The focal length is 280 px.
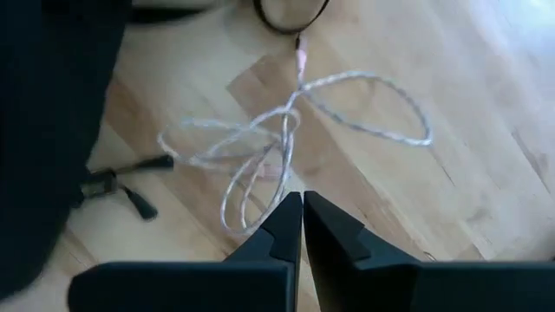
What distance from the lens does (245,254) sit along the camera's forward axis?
6.1 centimetres

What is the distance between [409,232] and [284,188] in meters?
0.12

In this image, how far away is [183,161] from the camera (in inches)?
8.91

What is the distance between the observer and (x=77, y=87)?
19.4 cm

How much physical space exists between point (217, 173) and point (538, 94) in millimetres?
299

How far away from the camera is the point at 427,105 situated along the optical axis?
0.25 m

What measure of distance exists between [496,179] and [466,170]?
33 millimetres

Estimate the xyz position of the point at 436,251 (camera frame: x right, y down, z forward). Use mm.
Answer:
(149, 89, 261)

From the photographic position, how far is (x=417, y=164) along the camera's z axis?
251 millimetres

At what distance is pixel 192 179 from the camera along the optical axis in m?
0.23

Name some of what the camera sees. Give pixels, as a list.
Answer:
- thin looped pale cord (286,143)

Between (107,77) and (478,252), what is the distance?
358mm

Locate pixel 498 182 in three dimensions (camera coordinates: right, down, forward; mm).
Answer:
(207, 24, 261)

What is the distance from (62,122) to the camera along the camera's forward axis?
19.3 cm

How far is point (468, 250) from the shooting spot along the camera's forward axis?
26.5cm
